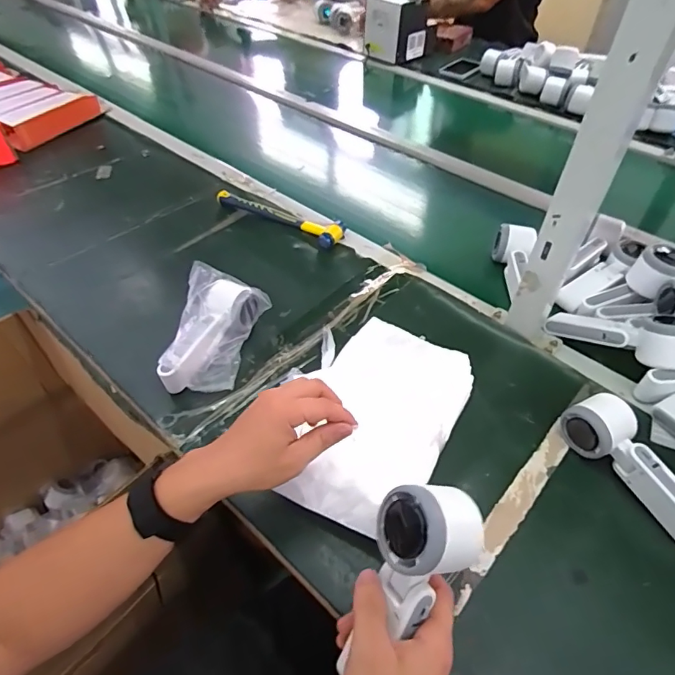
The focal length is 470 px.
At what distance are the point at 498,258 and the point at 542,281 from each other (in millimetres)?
192

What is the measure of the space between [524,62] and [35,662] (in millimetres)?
1458

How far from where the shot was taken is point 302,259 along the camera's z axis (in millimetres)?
748

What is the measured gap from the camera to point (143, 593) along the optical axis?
69.6 centimetres

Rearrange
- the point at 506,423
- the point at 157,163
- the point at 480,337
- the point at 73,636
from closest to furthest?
1. the point at 73,636
2. the point at 506,423
3. the point at 480,337
4. the point at 157,163

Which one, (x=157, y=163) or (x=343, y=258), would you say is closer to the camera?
(x=343, y=258)

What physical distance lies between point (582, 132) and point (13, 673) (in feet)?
2.147

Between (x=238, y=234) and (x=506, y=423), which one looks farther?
(x=238, y=234)

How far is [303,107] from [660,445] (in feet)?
3.311

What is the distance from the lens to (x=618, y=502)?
18.76 inches

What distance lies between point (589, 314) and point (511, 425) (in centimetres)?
21.2

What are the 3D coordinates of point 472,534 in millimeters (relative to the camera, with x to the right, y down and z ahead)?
(94, 137, 318)

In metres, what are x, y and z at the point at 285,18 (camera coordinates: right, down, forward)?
(-0.181, -1.119, 1.692)

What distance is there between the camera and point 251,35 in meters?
1.730

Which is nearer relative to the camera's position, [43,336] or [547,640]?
[547,640]

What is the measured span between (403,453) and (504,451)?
126mm

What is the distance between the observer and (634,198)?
3.435ft

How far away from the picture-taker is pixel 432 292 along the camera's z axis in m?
0.661

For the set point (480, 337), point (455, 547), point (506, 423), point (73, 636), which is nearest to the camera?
point (455, 547)

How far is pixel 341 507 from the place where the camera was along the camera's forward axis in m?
0.435

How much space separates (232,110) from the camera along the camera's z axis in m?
1.489

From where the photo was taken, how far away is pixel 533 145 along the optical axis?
173.8cm

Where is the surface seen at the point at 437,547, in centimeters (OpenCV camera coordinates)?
(6.5, 13.6, 29.6)
